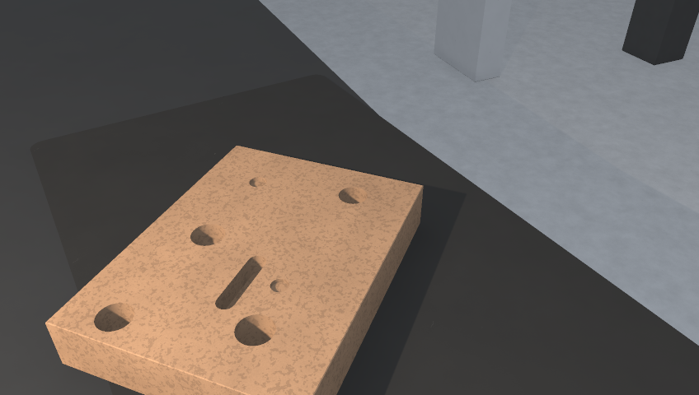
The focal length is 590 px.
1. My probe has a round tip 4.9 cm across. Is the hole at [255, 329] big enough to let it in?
No.
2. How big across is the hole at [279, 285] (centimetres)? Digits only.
1.2
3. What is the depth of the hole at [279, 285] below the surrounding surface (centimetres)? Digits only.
0.3
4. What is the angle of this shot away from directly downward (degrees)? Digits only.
54
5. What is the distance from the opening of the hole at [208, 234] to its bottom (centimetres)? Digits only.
1.3
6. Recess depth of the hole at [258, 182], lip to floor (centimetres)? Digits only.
0.4
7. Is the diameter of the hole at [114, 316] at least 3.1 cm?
No.
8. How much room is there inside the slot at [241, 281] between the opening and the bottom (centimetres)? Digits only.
1.5
